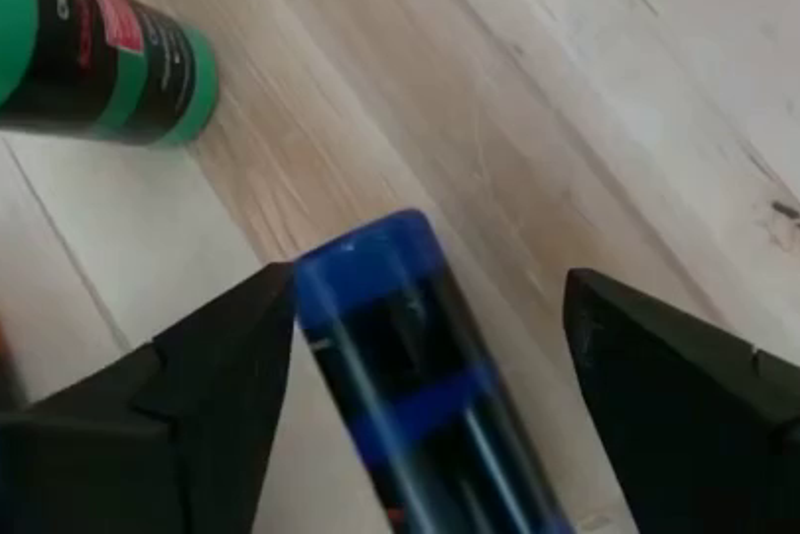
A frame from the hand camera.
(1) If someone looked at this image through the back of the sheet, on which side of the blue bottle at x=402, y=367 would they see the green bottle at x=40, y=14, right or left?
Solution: right
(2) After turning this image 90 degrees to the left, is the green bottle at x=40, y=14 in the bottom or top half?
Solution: bottom
